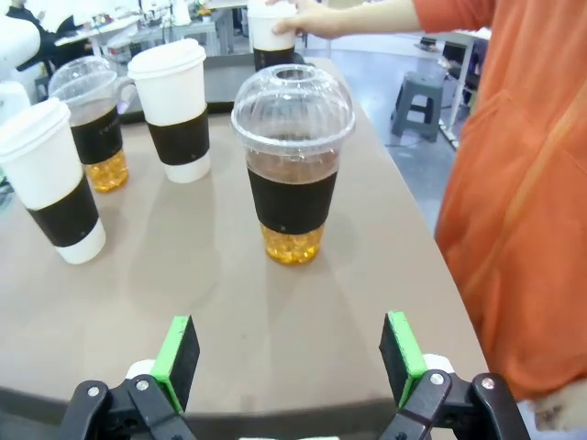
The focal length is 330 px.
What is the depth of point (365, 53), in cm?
369.7
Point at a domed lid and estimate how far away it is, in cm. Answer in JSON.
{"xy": [292, 110], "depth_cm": 20.2}
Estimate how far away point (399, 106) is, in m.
2.09
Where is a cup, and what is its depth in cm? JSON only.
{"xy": [39, 160], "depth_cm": 21.9}
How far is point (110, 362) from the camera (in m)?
0.24
